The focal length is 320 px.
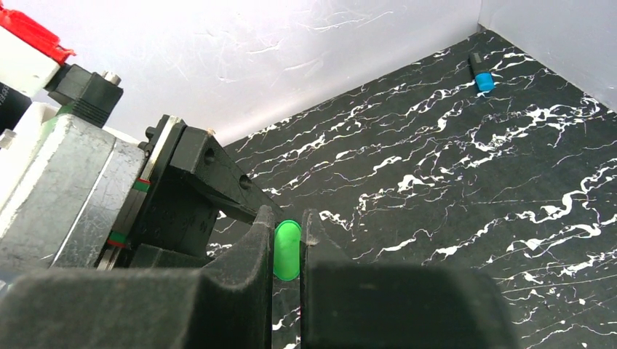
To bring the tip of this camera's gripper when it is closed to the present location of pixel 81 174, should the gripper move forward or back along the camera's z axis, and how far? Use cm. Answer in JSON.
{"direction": "back", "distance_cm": 6.6}

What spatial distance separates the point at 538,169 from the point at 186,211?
520mm

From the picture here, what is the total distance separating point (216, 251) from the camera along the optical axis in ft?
1.737

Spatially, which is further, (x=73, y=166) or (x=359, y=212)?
(x=359, y=212)

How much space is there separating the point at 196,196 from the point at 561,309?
0.442m

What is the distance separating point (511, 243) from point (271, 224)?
1.420 feet

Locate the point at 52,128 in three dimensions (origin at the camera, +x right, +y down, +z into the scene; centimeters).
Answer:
(-6.6, -1.3, 8.1)

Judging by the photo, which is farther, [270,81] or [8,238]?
[270,81]

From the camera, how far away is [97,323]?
30 millimetres

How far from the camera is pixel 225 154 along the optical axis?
0.527ft

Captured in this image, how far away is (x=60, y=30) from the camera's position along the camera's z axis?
44.3cm

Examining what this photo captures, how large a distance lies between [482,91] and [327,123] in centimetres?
29.7

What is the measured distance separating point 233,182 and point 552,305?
425 mm

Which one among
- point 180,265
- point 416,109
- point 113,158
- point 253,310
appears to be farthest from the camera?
point 416,109

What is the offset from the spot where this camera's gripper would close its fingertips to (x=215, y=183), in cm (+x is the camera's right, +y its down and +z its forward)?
(-3.9, -1.5, 0.8)

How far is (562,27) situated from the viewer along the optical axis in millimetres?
534

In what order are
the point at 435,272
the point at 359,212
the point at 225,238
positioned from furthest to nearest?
the point at 225,238, the point at 359,212, the point at 435,272

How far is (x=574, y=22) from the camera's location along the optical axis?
0.514m

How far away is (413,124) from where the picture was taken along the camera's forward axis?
0.580 meters

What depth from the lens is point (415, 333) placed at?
0.030m

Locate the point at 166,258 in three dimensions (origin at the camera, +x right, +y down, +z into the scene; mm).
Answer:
(-61, 34, 133)

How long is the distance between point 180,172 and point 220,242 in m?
0.416

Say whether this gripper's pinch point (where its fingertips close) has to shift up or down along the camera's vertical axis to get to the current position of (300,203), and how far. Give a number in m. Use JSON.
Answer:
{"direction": "down", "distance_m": 0.027}

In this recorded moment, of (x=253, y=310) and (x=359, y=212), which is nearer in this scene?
(x=253, y=310)

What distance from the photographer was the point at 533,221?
1.437 feet

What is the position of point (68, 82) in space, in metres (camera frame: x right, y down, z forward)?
(-0.071, -0.028, 0.092)

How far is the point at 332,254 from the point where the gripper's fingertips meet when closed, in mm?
62
